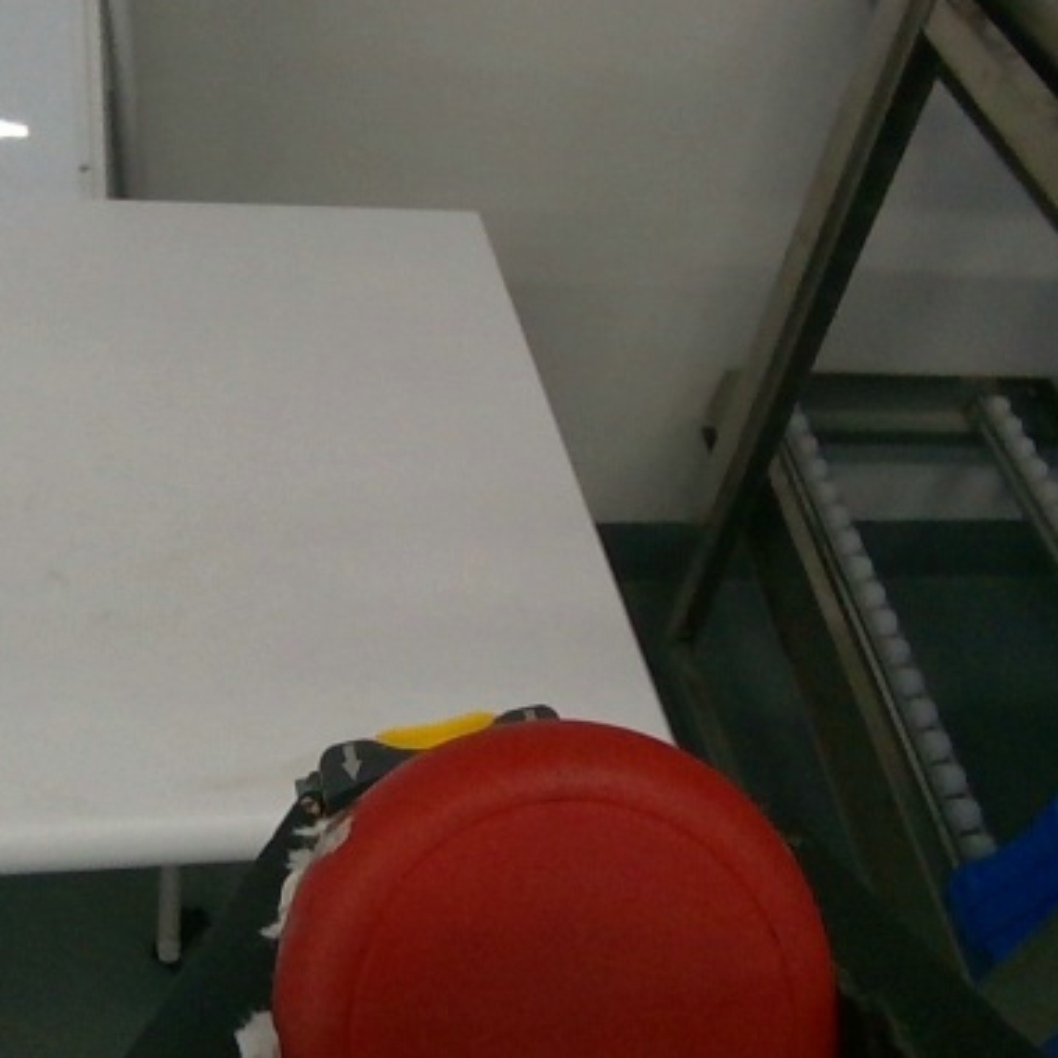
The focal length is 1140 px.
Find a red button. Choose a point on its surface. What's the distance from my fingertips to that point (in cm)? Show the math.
Where the fingertips would meet: at (535, 842), depth ≈ 10.0 cm
Red button: at (549, 975), depth ≈ 6.7 cm
Forward = object depth - fingertip depth = 6.7 - 10.0 = -3.3 cm
Right of the fingertips ≈ -0.2 cm
Down from the fingertips ≈ 0.0 cm
Total distance = sqrt(forward^2 + right^2 + down^2) = sqrt((-3.3)^2 + (-0.2)^2 + 0.0^2) = 3.3 cm
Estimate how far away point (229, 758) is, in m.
0.443
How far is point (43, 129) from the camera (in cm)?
73.5
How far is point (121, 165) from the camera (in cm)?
76.5
